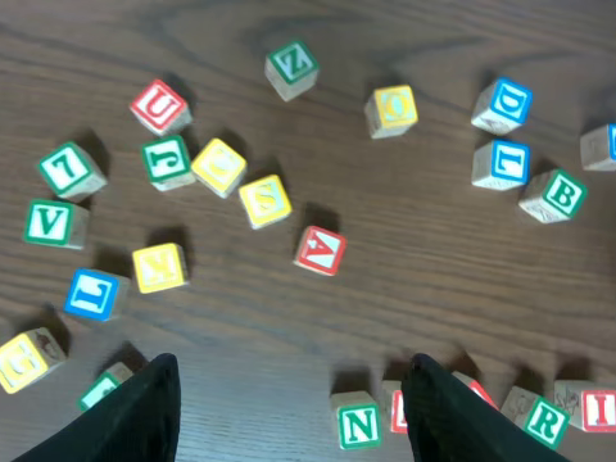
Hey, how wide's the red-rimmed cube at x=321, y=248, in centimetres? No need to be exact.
3cm
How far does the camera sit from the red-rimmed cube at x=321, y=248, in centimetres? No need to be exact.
30cm
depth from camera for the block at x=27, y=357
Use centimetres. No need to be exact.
28cm
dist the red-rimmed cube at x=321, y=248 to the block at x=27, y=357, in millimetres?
213mm
